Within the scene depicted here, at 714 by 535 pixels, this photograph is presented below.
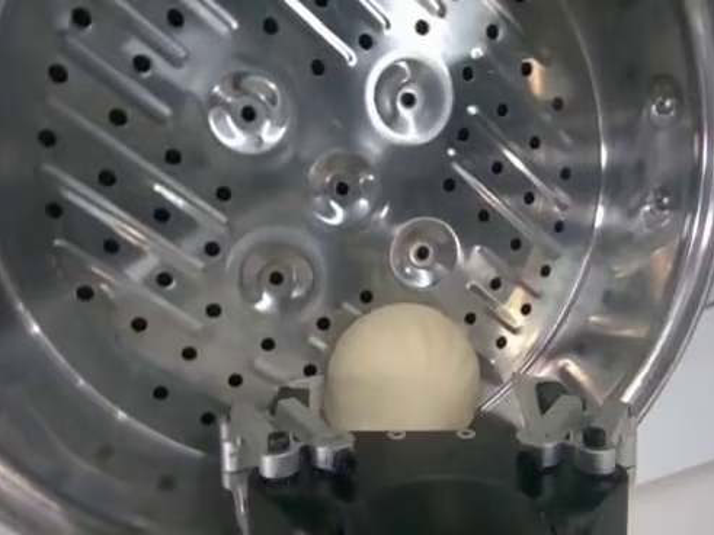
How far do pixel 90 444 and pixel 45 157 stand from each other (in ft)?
0.389

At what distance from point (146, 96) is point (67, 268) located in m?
0.079

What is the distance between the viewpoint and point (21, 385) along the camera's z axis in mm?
192

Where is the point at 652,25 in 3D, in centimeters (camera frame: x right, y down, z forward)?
(12.1, -10.0, 18.7)

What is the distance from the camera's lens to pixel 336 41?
0.705 ft

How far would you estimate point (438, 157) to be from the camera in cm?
23.2

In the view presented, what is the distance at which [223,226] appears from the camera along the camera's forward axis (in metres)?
0.220

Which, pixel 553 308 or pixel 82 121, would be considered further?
pixel 553 308

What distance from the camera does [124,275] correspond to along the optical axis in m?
0.216

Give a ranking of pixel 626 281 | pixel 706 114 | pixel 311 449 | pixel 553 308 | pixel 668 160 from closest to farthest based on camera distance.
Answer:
1. pixel 311 449
2. pixel 706 114
3. pixel 668 160
4. pixel 626 281
5. pixel 553 308

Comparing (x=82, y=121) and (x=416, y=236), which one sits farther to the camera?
(x=416, y=236)

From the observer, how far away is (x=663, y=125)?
0.201m

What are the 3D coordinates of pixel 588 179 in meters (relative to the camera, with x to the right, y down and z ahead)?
(0.123, -0.047, 0.245)

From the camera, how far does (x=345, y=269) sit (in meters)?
0.234

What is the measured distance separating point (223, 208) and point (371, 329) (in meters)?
0.089

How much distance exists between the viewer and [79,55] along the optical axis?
198 mm

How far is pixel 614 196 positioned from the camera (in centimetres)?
23.9

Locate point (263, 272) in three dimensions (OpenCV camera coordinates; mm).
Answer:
(-43, 3, 227)

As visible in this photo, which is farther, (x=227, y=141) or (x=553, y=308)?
(x=553, y=308)

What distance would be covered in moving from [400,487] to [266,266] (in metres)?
0.124

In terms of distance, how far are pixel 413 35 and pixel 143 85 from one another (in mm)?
119

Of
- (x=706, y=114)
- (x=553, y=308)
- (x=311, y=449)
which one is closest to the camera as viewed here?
(x=311, y=449)

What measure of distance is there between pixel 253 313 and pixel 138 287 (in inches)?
1.98
